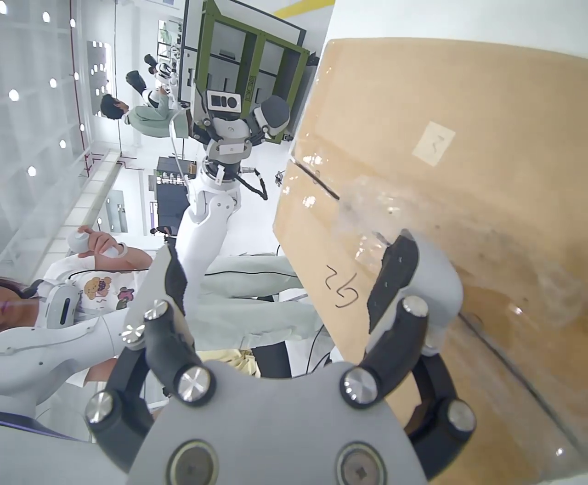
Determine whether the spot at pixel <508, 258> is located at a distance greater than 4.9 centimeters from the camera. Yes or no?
yes

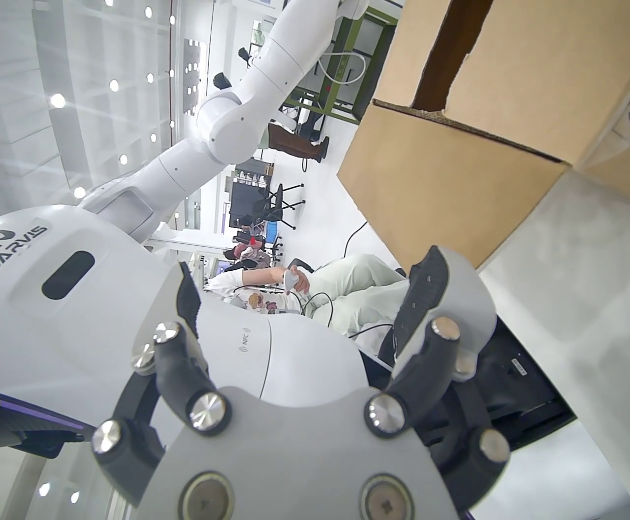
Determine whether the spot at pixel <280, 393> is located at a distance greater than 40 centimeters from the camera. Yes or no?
no

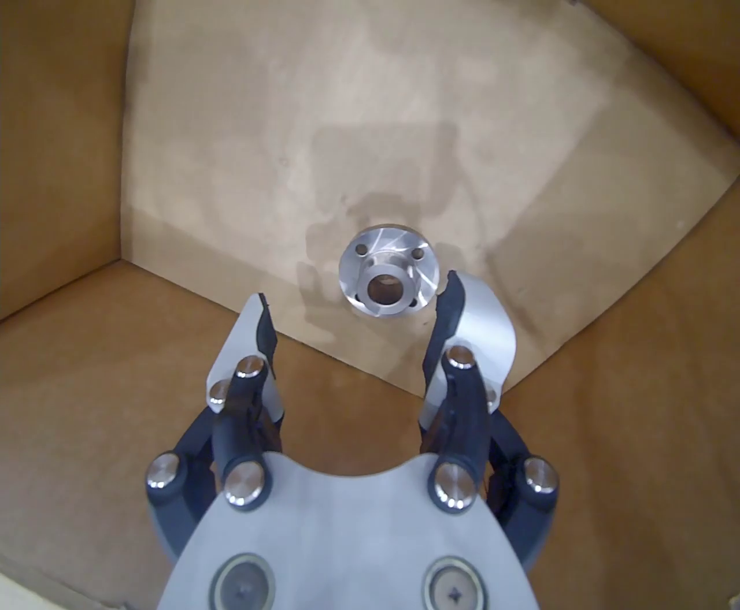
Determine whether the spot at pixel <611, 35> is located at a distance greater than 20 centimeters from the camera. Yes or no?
no

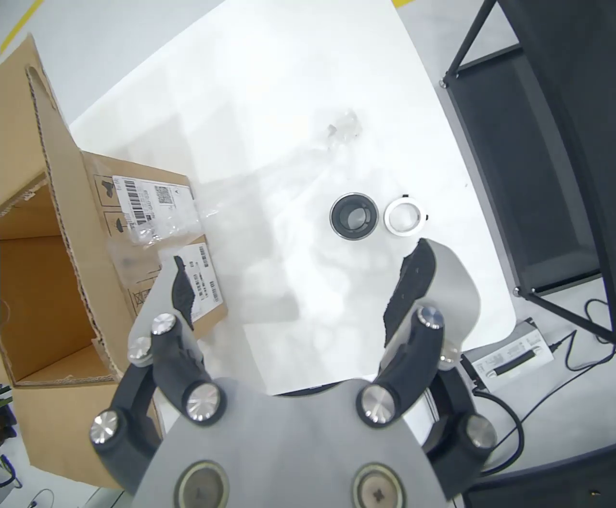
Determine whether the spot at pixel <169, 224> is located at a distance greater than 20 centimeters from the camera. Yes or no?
yes

